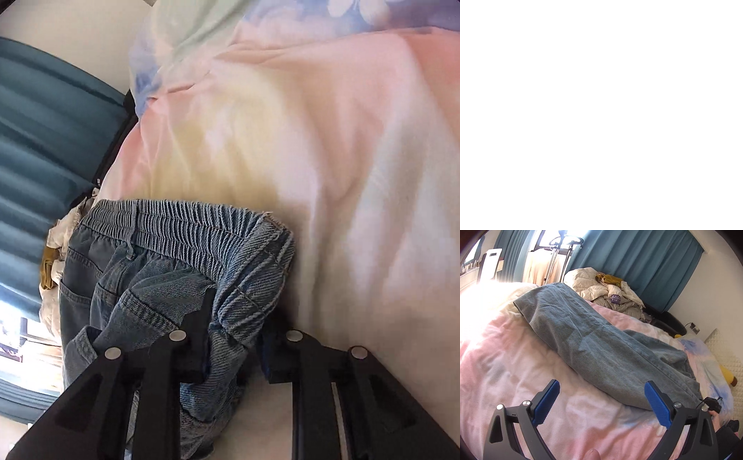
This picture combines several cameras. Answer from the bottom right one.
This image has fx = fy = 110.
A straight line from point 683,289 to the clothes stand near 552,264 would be 197.5 cm long.
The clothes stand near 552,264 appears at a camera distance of 81.5 cm.
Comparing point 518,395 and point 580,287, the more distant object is point 580,287.
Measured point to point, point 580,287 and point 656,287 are 119.3 cm apart.
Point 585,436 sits 13.1 cm from the camera.
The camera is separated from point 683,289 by 130.9 cm.
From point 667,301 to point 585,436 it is 201.3 cm.
